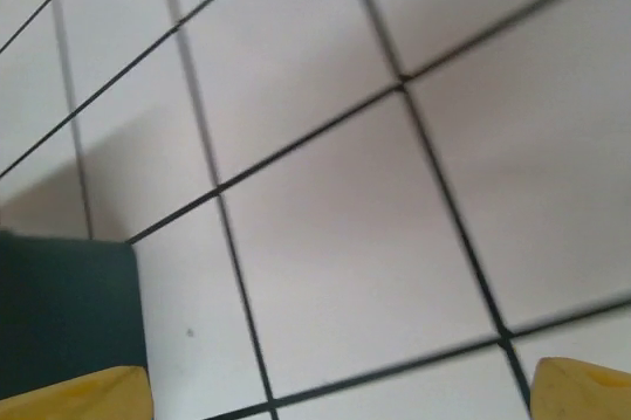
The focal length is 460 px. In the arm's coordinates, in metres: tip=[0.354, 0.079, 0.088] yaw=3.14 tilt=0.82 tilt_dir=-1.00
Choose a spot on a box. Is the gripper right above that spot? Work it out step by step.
Box: pixel (54, 305)
Where the gripper would land: (452, 353)
Offset right in the image ≈ -0.157 m
Offset up in the image ≈ 0.020 m
Image right, in the arm's axes = (cos(yaw), sin(yaw)) = (cos(3.14), sin(3.14)) = (-1.000, 0.002)
Image up, in the arm's axes = (-sin(yaw), cos(yaw)) = (-0.002, -1.000)
Move = offset right * image right + offset up * image up = -0.157 * (-1.000, 0.002) + 0.020 * (-0.002, -1.000) = (0.157, -0.020) m
Target = tip + move = (0.354, 0.079) + (0.157, -0.020) = (0.511, 0.059) m
Length of the move = sqrt(0.157^2 + (-0.020)^2) = 0.158 m
Lined up (within 0.02 m)? 0.158 >= 0.02, so no
